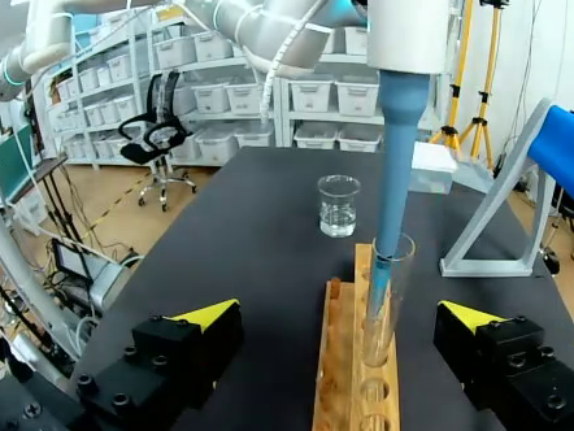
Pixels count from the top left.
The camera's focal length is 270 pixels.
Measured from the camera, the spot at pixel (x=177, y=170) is 2463 mm away.
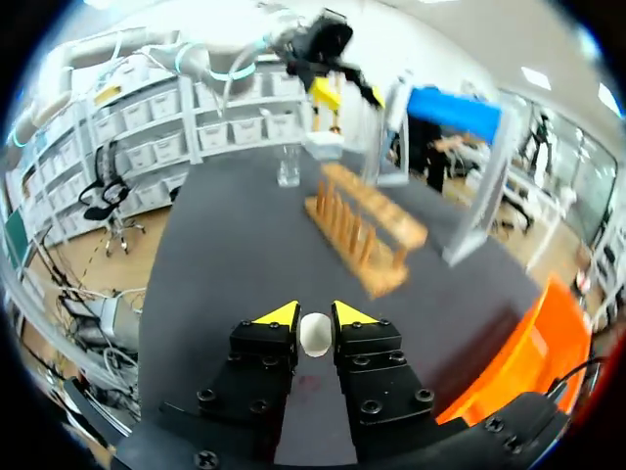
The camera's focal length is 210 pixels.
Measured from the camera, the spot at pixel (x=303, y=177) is 547 mm away.
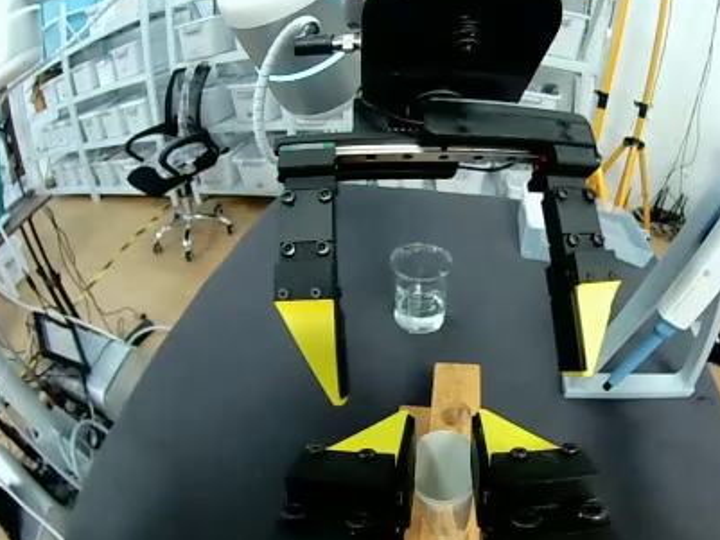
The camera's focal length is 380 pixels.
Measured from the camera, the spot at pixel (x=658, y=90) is 1543 mm away.
